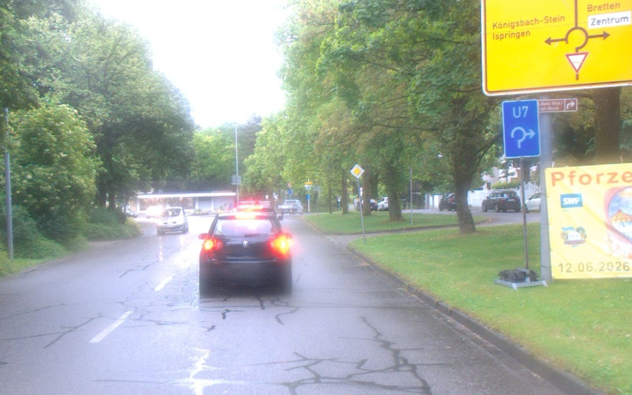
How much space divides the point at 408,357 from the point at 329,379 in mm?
1471

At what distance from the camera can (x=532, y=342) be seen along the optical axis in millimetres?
8278

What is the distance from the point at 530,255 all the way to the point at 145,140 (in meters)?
36.6

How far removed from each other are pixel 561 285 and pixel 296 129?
43.6m

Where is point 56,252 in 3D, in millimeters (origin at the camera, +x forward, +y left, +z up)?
(26656, 9126, -1844)

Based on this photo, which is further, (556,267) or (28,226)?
(28,226)

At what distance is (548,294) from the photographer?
11436 mm

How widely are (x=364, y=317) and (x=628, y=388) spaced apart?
538 cm

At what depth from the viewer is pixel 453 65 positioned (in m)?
16.9

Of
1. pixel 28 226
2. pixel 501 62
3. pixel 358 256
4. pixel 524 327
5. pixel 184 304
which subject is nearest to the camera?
pixel 524 327

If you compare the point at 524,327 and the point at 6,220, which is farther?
the point at 6,220

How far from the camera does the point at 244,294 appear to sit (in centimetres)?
1386

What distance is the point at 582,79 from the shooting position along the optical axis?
12.9m

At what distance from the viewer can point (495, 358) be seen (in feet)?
27.3

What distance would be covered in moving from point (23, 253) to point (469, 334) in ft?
67.0

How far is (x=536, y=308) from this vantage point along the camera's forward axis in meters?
10.2

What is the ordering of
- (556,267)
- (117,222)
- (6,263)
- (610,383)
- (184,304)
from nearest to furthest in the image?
1. (610,383)
2. (184,304)
3. (556,267)
4. (6,263)
5. (117,222)

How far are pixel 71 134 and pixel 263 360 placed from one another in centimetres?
2274

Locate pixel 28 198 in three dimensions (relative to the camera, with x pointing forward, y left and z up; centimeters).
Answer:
(2776, 1052, -3)

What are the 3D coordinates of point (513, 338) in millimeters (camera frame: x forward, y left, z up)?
(8746, -2207, -1511)

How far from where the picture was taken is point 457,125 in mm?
27287

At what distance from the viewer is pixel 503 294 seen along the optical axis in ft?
39.0

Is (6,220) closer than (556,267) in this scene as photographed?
No
